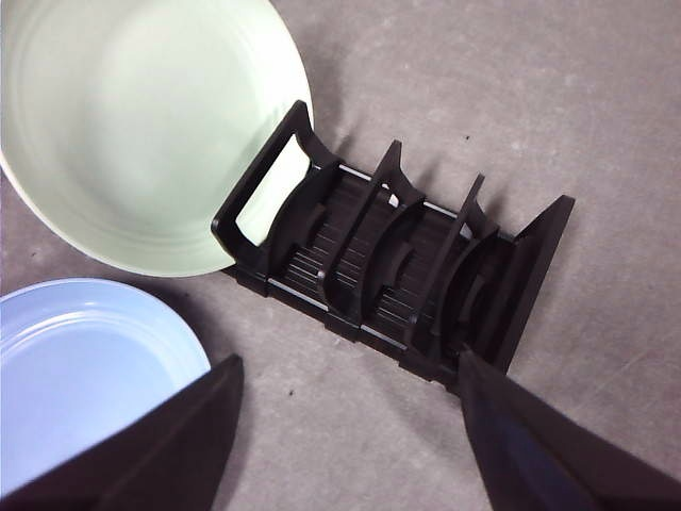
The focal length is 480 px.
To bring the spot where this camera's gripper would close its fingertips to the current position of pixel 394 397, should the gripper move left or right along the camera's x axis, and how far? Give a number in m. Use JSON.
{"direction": "right", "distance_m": 0.028}

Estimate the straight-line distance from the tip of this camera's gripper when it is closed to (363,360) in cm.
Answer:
20.1

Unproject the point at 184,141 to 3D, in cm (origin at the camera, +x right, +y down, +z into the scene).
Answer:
(-10.5, -7.2, 30.8)

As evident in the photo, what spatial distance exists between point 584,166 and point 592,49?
0.124m

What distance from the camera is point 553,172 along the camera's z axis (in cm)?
37.4

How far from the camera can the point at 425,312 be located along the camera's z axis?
0.308 meters

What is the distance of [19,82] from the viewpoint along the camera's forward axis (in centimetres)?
23.4

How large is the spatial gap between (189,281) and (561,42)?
375mm

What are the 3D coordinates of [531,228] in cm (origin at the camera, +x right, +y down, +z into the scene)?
(11.4, -1.6, 30.1)

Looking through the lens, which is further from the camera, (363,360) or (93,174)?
(363,360)

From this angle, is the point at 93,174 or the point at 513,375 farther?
the point at 513,375

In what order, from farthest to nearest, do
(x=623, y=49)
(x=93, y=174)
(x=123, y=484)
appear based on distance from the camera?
1. (x=623, y=49)
2. (x=93, y=174)
3. (x=123, y=484)

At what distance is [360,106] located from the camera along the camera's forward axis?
40.2 cm

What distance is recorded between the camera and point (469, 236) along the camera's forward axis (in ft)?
1.075

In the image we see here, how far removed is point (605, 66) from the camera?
41.5 centimetres

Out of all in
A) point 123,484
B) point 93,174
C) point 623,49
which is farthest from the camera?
point 623,49

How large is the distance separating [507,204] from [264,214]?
18.1cm

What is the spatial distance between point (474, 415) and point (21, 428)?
312 mm

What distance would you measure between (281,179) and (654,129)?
11.90 inches

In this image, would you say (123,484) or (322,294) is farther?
(322,294)

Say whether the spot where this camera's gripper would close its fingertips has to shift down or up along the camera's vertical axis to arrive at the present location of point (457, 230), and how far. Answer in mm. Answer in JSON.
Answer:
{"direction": "up", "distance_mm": 43}

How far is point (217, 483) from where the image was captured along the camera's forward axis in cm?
10.6

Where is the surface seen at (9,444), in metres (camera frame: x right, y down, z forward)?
(-0.212, 0.119, 0.299)

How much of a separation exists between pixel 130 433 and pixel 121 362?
260mm

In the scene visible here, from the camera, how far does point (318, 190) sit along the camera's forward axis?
345 mm

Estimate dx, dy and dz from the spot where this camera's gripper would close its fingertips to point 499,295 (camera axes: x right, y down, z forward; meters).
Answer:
(0.090, -0.005, 0.166)

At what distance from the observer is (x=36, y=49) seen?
24.0 centimetres
